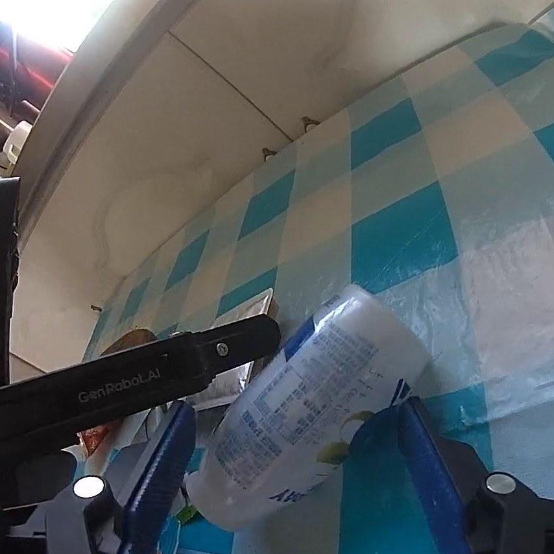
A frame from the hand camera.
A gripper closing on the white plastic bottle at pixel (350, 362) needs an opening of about 3.8 cm.
